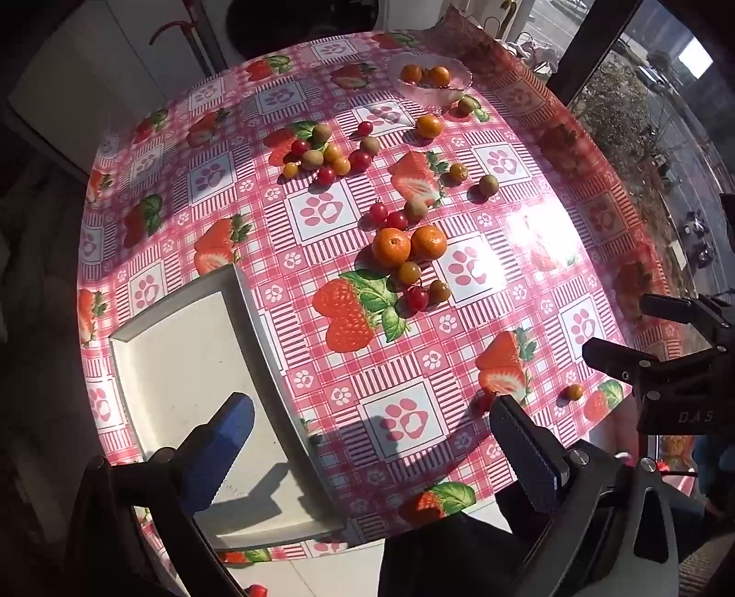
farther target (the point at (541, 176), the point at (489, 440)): The point at (541, 176).
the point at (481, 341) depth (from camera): 28.8 cm.
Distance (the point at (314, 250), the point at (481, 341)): 20.7 cm.
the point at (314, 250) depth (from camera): 30.3 cm.
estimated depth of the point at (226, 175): 31.9 cm.
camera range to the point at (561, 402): 27.7 cm.
